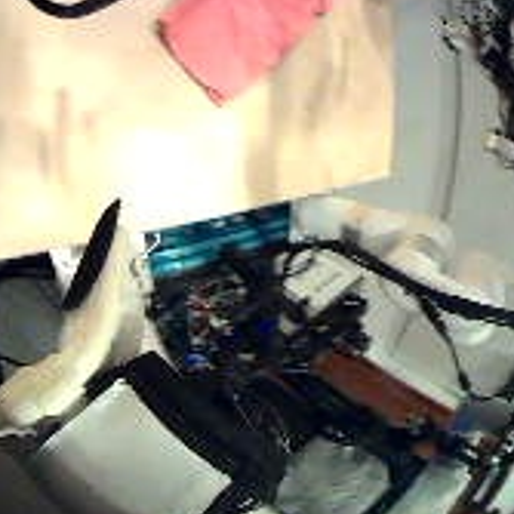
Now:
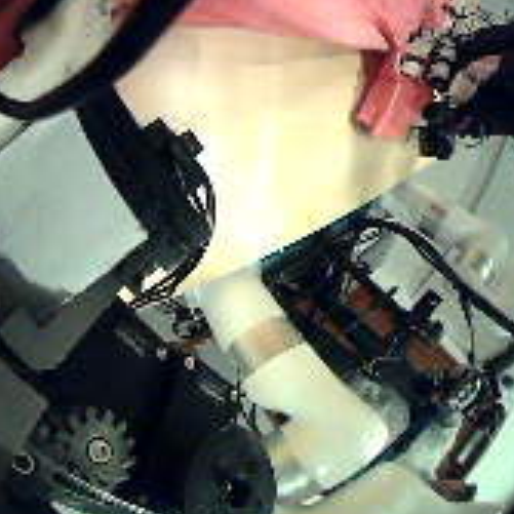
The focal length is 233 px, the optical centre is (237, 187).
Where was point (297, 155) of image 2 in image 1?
[147, 120]
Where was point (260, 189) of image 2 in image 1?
[110, 144]
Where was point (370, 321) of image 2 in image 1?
[346, 386]
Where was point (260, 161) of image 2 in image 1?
[108, 117]
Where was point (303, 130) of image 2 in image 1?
[151, 98]
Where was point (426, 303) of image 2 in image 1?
[345, 304]
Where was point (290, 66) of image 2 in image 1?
[134, 46]
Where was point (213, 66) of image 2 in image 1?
[74, 42]
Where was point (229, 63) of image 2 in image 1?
[85, 41]
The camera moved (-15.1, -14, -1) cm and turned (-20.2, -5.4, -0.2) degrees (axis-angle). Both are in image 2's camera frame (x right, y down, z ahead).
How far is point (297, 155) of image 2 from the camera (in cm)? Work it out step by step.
Same point in image 1: (147, 120)
Lens distortion: too large to triangulate
Depth: about 24.5 cm
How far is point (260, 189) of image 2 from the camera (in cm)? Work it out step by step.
Same point in image 1: (110, 144)
Lens distortion: too large to triangulate
Depth: about 24.3 cm
